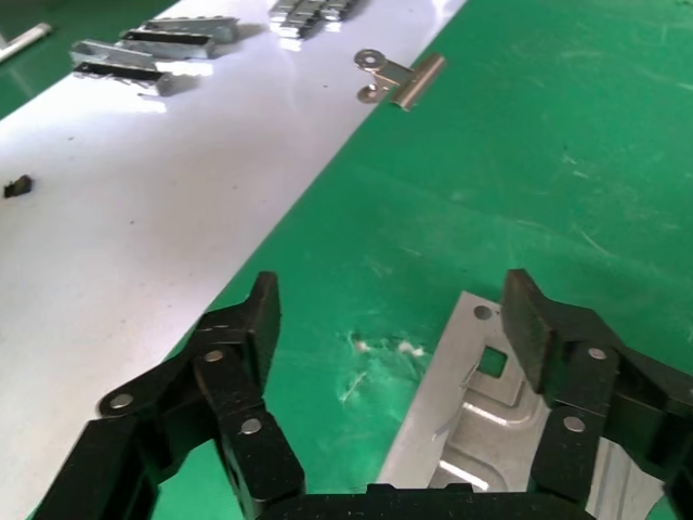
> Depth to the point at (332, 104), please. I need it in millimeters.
555
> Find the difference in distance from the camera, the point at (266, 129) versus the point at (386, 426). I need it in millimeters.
314
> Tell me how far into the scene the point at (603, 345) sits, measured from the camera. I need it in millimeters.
117
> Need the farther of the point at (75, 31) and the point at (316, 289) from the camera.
point at (75, 31)
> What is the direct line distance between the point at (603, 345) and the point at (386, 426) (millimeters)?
130
